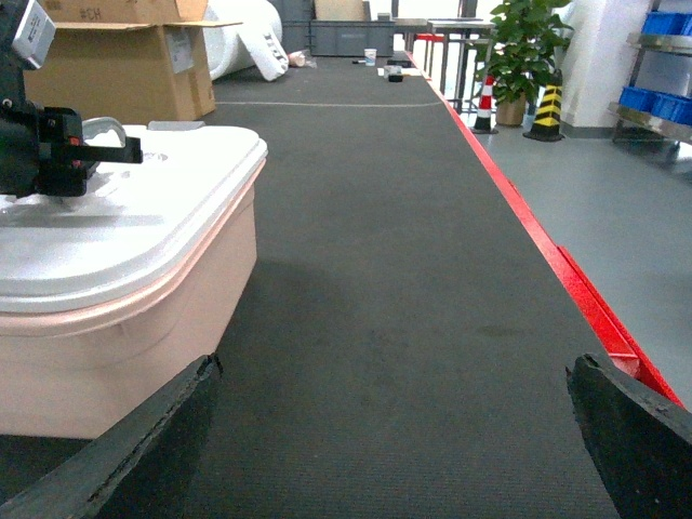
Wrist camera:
Seen from the wrist camera, the red strip at (621, 346) is offset from the fingertips by 257 mm right.
The approach depth from the fingertips to the red strip at (621, 346) is about 263 mm.
